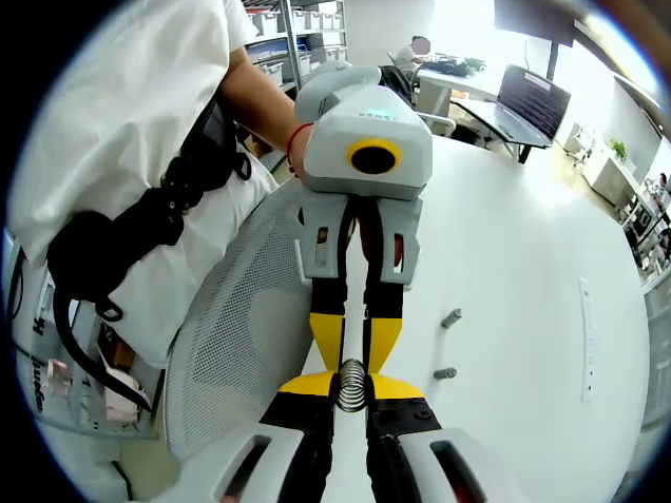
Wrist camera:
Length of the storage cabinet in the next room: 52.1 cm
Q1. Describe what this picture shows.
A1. Two grippers with yellow and black fingers meet around a small metal coil beside a white table in a bright office, with a person in light clothing on the left.

Q2. From the camera's point of view, is the surface at (448, 210) or the spring at (351, 383) farther away?
A2. surface at (448, 210)

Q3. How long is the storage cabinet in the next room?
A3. The storage cabinet in the next room is 52.1 cm long.

Q4. How much more remote from the camera is the surface at (217, 210) than the surface at (390, 439) (centimeters)?
A4. 15.0

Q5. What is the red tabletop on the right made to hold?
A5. The tabletop is white, not red.

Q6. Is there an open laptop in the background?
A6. Yes, an open laptop is on a stand or table in the background.

